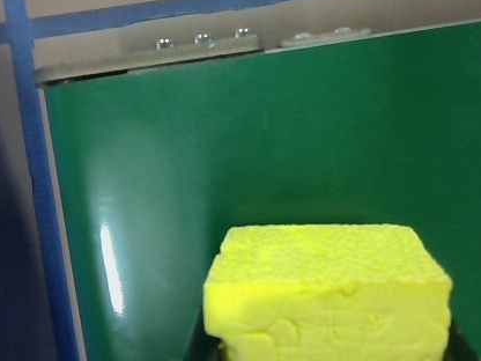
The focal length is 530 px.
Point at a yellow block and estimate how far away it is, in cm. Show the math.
Pixel: (330, 315)
Opposite edges: (205, 320), (449, 320)
Apparent size = 449 - 205 = 244 px
Real size ≈ 5.9 cm
Distance = focal length · real size / apparent size = 530 · 5.9 / 244 = 12.8 cm
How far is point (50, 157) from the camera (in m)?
0.252
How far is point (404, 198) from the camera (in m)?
0.187
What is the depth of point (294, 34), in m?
0.253
